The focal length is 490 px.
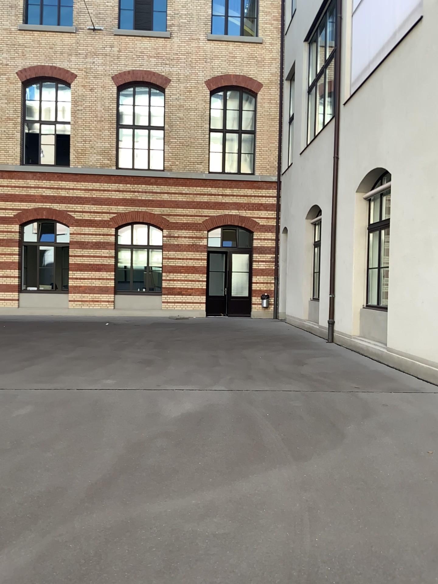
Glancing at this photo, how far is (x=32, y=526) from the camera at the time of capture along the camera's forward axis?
2.64m

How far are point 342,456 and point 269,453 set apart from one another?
555 mm

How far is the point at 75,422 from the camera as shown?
4.42m

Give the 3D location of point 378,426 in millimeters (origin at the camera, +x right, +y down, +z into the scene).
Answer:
(1463, 1256, 4488)

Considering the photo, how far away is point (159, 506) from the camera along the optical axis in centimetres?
289

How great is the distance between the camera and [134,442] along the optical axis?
3.95 metres

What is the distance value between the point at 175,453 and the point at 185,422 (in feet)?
2.53

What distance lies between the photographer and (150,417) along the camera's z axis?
4613 mm

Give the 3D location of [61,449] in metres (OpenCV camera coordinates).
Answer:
(-1.23, 1.24, 3.78)

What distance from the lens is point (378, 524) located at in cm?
270

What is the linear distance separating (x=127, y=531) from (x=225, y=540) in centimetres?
53

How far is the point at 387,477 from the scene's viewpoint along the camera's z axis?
11.0 ft

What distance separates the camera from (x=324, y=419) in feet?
15.2

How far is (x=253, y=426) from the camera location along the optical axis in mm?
4406

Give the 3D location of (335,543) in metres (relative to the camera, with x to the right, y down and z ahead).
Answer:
(0.60, 1.31, 2.52)
